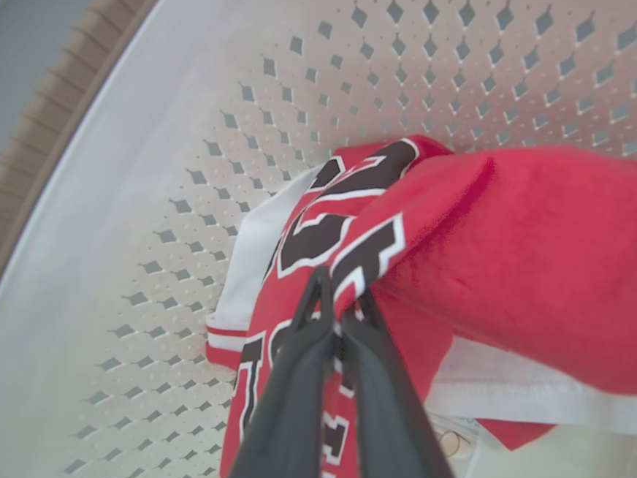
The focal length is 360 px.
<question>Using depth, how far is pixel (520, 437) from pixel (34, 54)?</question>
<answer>~61.6cm</answer>
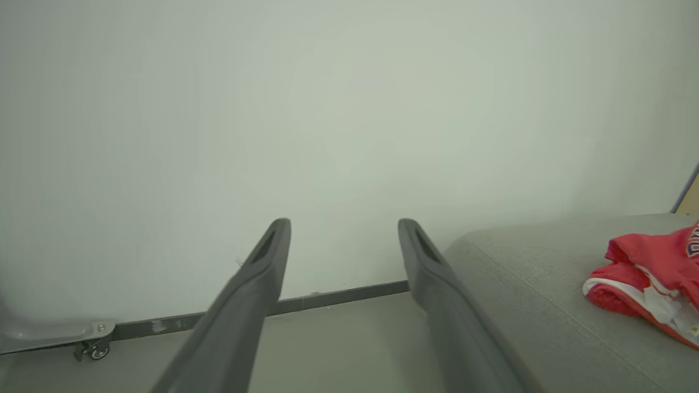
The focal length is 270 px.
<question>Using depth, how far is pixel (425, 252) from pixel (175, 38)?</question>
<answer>~59.7cm</answer>
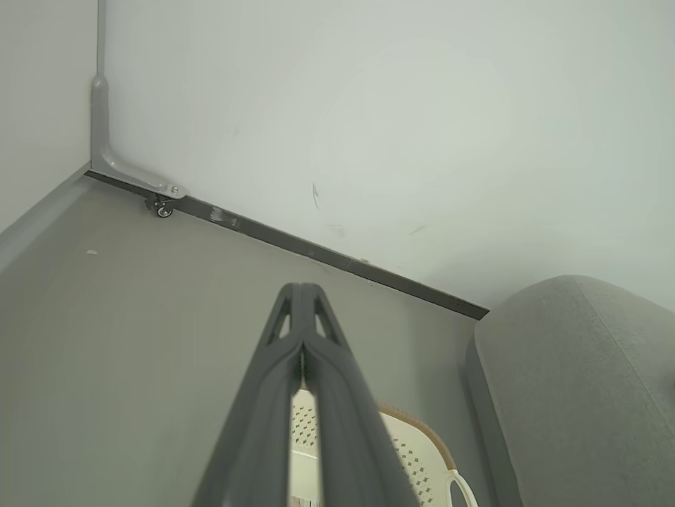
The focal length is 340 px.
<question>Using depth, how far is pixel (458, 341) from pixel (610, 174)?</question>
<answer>~51.4cm</answer>
